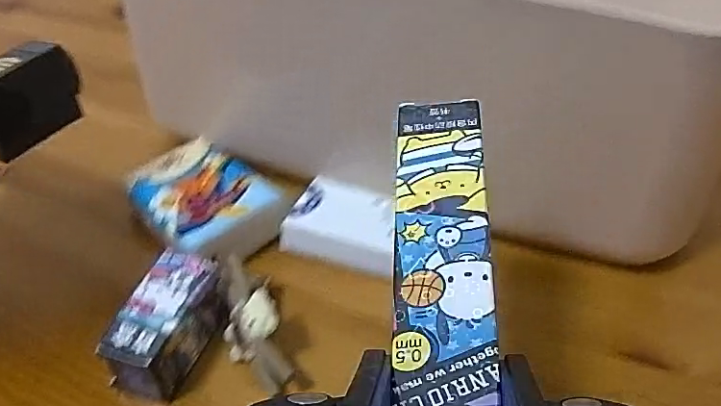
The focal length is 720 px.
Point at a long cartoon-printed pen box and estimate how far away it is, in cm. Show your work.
Position in the image: (444, 347)
Opposite edges: (394, 304), (494, 304)
Size in pixels = 494 - 394 = 100 px
Physical size ≈ 2.0 cm
Distance = focal length × physical size / size in pixels = 720 × 2.0 / 100 = 14.4 cm
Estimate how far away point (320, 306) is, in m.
0.27
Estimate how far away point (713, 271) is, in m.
0.30
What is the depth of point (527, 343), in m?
0.27
